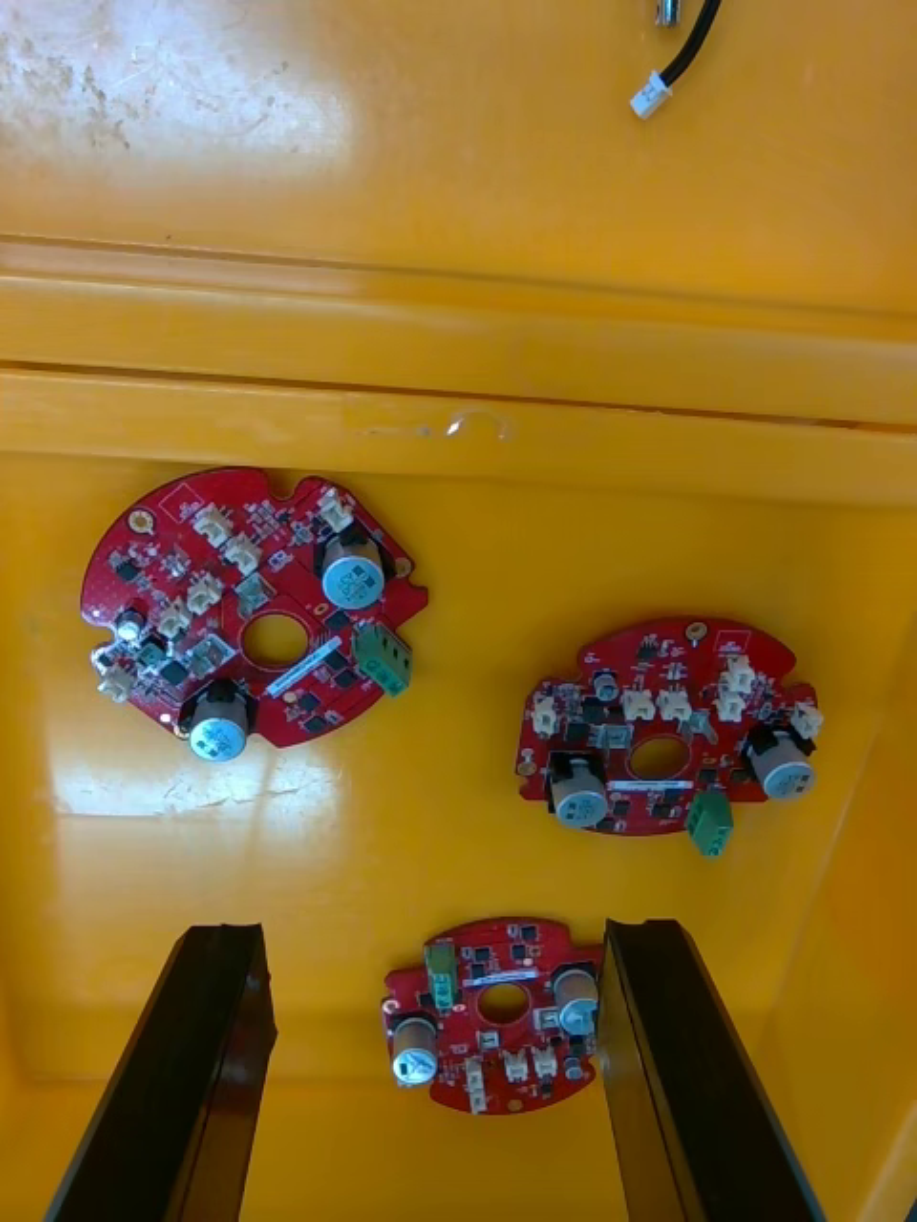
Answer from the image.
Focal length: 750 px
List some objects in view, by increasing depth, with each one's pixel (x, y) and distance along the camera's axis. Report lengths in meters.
1. red circuit board: [149, 558], 0.199 m
2. red circuit board: [581, 716], 0.227 m
3. red circuit board: [530, 953], 0.276 m

